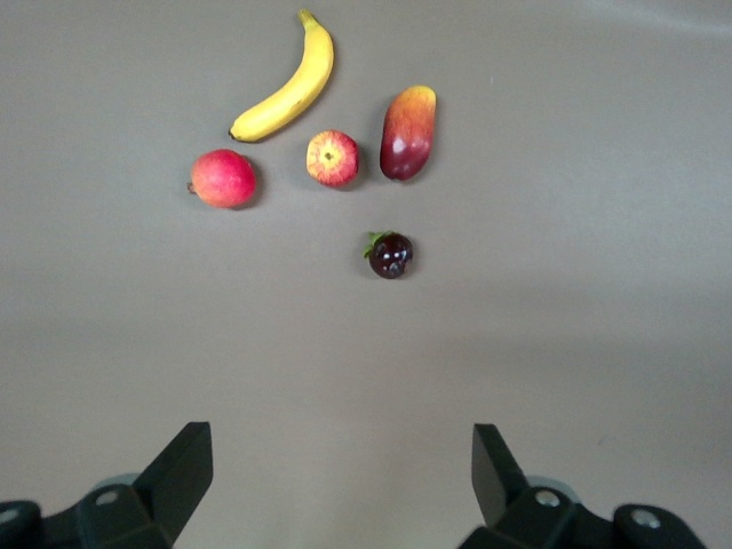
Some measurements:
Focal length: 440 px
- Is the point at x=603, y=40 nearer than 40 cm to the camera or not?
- no
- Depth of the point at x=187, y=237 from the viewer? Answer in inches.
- roughly 25 in
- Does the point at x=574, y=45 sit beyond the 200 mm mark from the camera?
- yes
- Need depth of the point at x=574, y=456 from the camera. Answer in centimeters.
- roughly 64 cm
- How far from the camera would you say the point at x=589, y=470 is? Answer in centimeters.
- roughly 64 cm
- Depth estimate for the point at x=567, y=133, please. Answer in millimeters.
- roughly 586 mm
